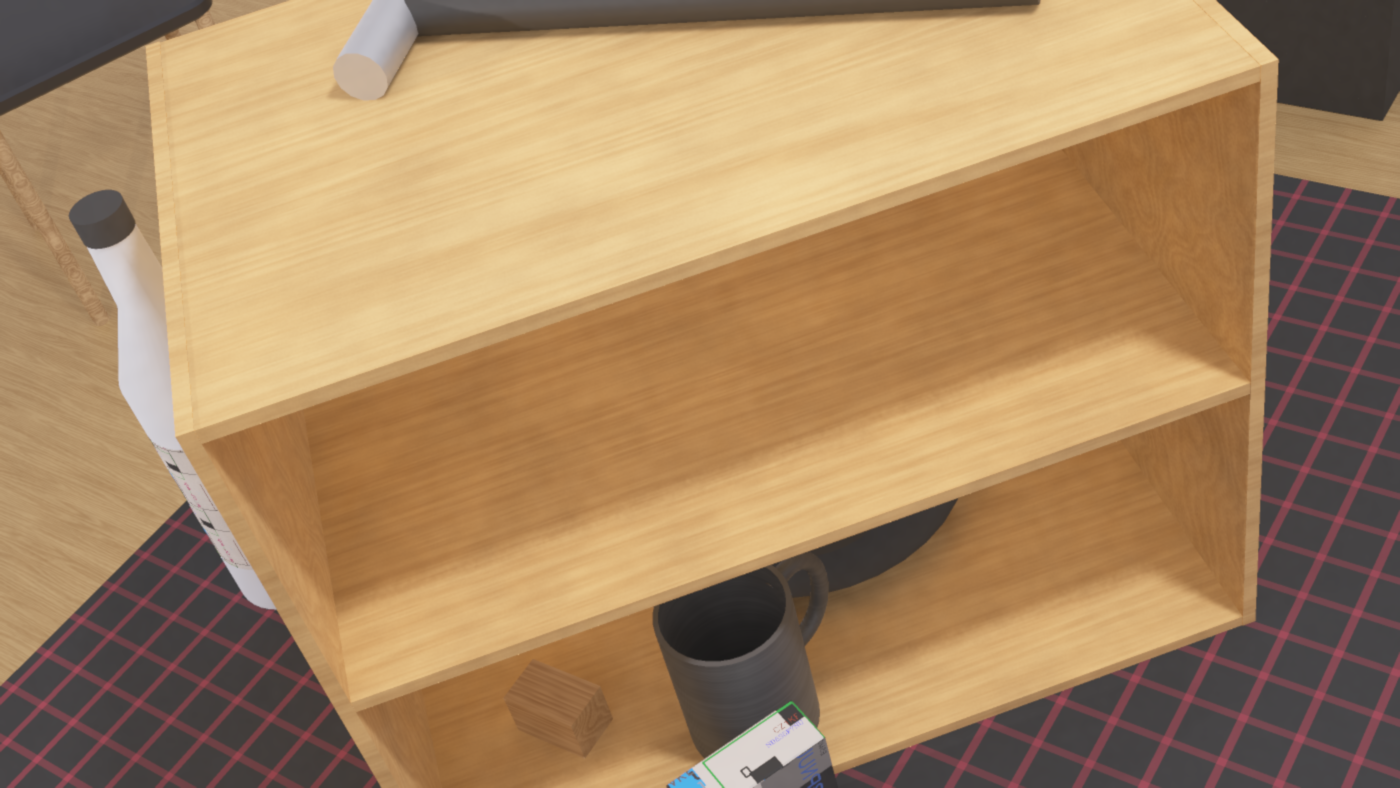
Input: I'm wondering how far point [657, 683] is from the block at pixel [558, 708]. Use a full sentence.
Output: The distance of the block at pixel [558, 708] from point [657, 683] is about 0.067 meters.
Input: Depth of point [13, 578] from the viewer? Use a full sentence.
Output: The estimated depth of point [13, 578] from the camera is 2.566 meters.
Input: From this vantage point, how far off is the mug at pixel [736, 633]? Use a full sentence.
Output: The camera sees the mug at pixel [736, 633] at a depth of 0.961 meters.
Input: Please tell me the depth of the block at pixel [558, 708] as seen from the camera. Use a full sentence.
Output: From the lens, the block at pixel [558, 708] is about 0.951 meters away.
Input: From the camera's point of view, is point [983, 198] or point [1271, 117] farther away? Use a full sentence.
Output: Depth comparison of point [1271, 117] and point [983, 198]: the farther is point [983, 198].
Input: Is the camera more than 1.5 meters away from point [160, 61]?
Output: nope
